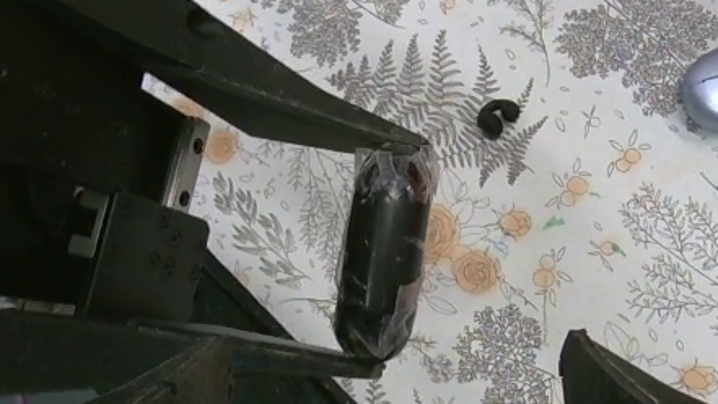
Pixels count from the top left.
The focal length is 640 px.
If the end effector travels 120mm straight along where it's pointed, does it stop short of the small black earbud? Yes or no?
Yes
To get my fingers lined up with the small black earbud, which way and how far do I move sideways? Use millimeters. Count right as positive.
+56
